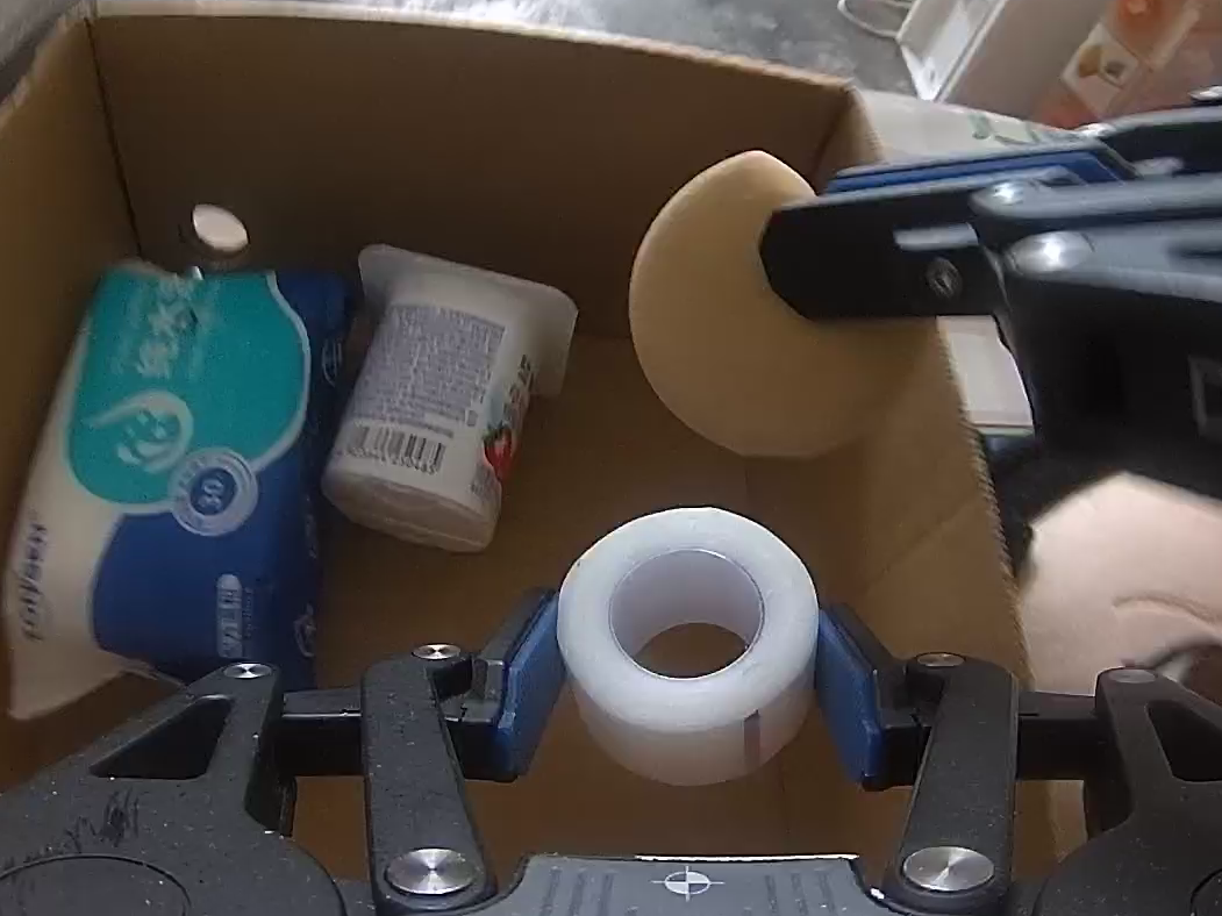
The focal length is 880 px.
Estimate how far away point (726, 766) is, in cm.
12.2
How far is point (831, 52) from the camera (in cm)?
123.2
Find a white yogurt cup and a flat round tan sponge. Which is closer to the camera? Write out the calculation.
White yogurt cup: pixel (440, 416), depth ~ 20.5 cm
Flat round tan sponge: pixel (724, 335), depth ~ 14.1 cm
Compare the depths: 14.1 < 20.5
Answer: flat round tan sponge
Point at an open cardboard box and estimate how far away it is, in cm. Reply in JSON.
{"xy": [480, 114], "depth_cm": 21.4}
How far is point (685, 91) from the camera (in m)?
0.214
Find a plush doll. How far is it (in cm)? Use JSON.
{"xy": [1213, 614], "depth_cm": 15.9}
